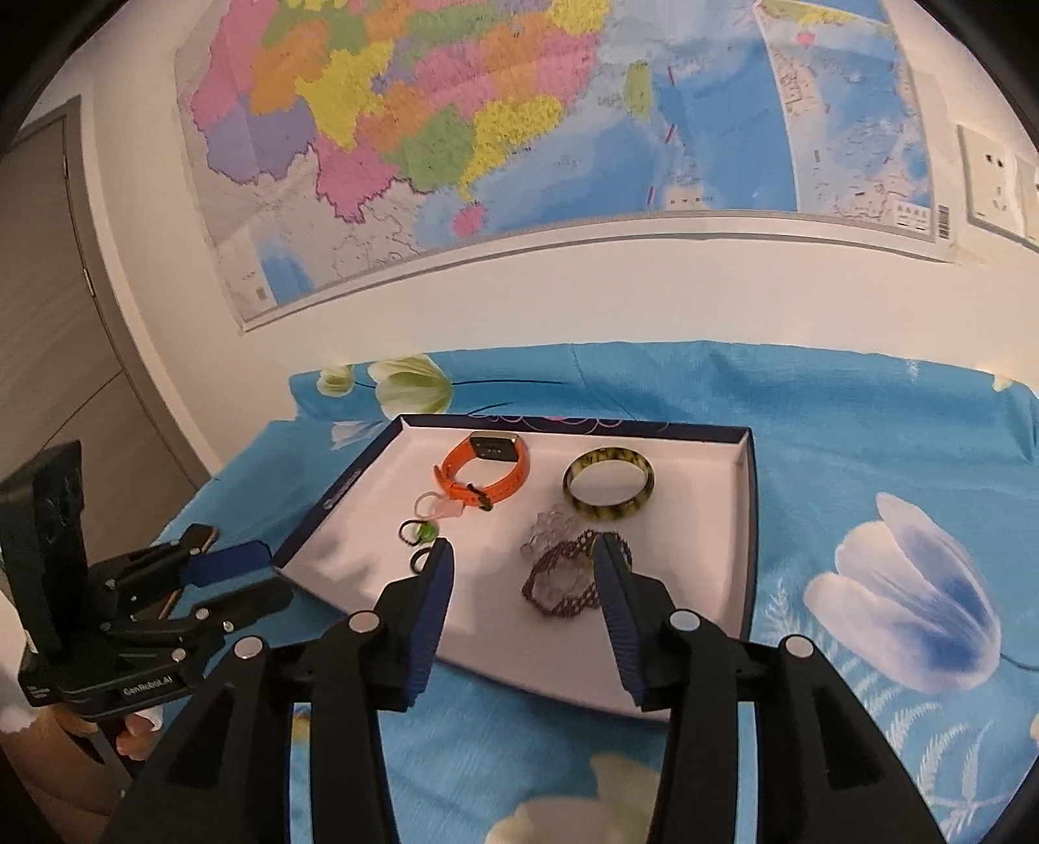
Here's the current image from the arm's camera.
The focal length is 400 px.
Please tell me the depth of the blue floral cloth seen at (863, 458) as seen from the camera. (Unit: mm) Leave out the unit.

209

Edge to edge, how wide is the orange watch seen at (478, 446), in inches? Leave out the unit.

2.6

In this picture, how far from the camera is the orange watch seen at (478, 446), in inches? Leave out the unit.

12.3

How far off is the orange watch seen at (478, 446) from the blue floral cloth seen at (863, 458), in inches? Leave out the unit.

11.8

